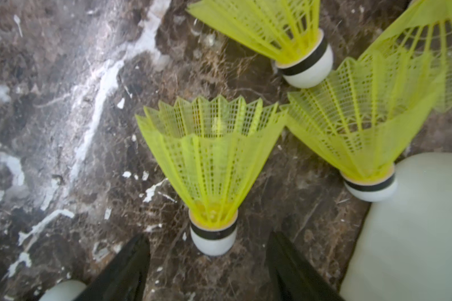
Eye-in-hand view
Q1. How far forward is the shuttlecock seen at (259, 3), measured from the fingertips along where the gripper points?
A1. 27 millimetres.

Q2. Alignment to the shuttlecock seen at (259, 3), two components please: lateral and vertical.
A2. 19 millimetres to the right, 97 millimetres up.

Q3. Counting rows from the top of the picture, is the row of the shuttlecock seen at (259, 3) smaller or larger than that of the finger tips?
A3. Smaller.

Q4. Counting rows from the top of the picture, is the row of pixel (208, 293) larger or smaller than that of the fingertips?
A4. Larger.

